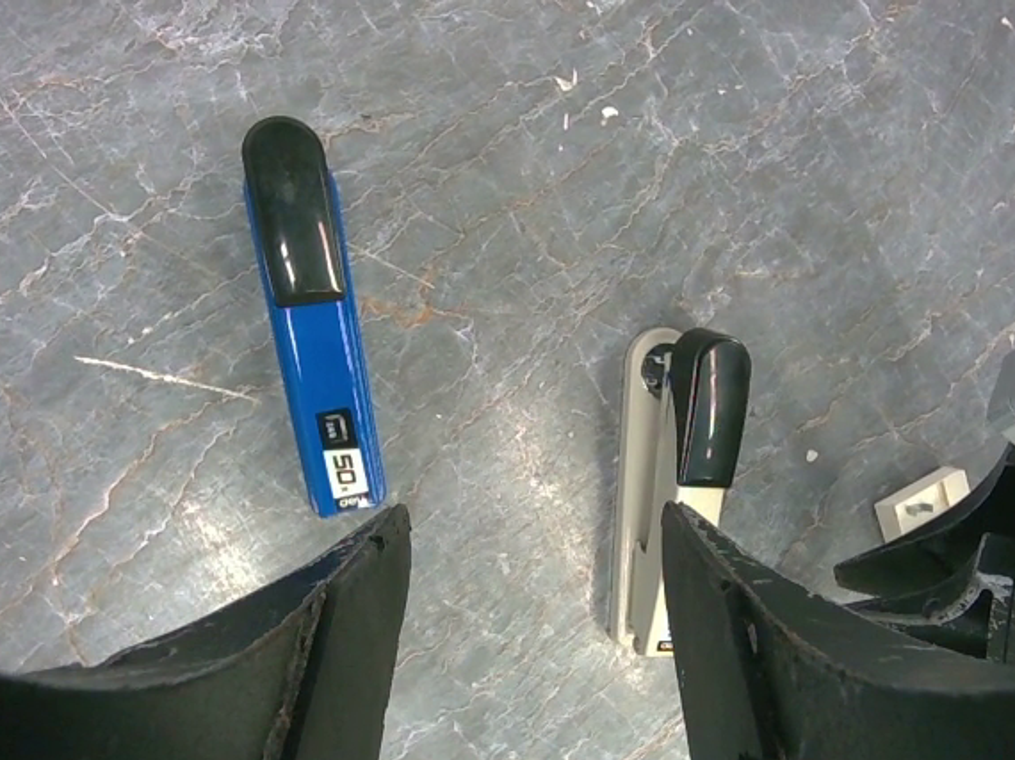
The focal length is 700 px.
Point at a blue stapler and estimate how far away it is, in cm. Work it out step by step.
Position in the image: (314, 321)
Endpoints: (276, 116), (351, 509)
Size in the image = √((351 − 276)² + (509 − 116)²) = 400 px
Actual size ≈ 14.3 cm
Depth = focal length × actual size ÷ size in the image = 700 × 14.3 ÷ 400 = 25.0 cm
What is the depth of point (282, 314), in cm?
24.8
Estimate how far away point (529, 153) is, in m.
0.324
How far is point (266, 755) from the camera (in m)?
0.072
